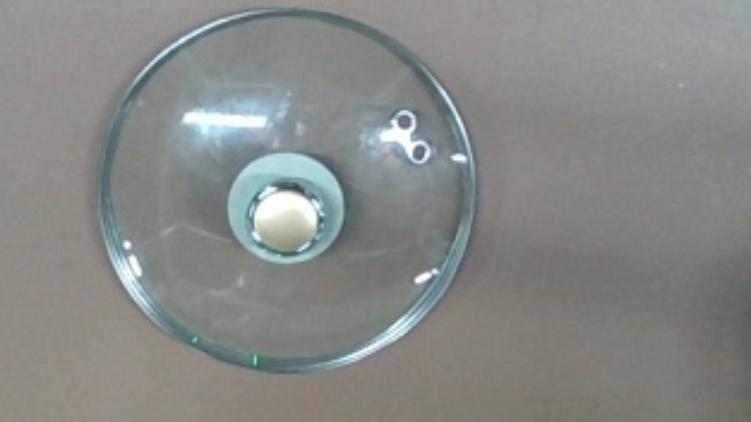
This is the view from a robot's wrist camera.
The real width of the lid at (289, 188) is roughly 0.240 m.
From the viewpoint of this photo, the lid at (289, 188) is 0.553 m away.
